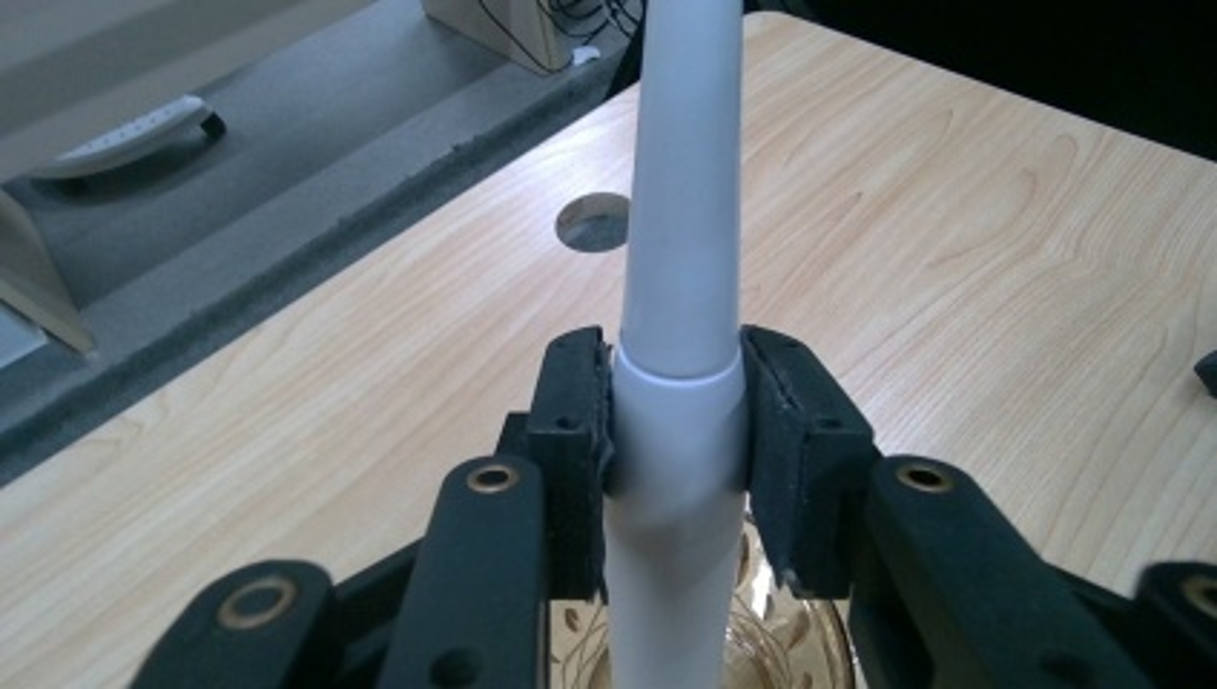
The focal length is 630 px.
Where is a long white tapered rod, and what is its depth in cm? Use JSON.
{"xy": [673, 509], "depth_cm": 9.4}
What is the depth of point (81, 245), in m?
1.384
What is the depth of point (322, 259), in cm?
130.6
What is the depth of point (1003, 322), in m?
0.288
